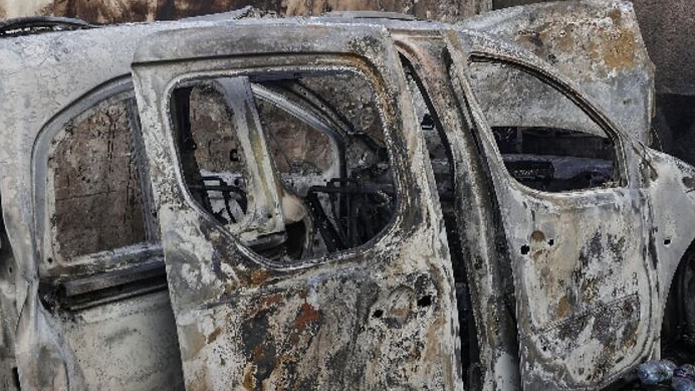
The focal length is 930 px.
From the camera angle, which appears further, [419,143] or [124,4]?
[124,4]

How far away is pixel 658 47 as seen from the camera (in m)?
7.12

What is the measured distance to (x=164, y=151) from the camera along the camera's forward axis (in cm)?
229

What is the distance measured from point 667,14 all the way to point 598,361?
4076mm

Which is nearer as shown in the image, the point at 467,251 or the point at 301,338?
the point at 301,338

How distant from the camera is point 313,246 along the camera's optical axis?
3475 mm

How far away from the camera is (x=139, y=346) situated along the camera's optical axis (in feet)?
7.69

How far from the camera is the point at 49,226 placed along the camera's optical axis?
2.21 meters

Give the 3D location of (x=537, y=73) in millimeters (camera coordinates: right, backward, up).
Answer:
(758, -3796, 489)

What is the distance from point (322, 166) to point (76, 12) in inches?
90.0

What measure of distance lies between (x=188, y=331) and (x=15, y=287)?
0.43m

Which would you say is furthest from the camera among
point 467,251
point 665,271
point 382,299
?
point 665,271

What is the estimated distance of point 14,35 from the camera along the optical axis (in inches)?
96.9

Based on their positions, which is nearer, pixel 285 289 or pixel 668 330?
pixel 285 289

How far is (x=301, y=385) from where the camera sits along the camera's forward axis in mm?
2542

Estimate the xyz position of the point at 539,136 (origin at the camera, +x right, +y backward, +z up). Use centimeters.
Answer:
(119, -592, 37)

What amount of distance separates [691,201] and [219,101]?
7.87ft

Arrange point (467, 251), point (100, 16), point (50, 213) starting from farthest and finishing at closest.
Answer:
point (100, 16) > point (467, 251) > point (50, 213)

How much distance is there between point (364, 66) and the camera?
2828 mm

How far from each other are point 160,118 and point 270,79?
1.37m

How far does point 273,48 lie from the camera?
102 inches

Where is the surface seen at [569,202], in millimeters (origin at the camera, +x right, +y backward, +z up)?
(829, -3579, -25)

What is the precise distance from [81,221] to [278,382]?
2415 millimetres
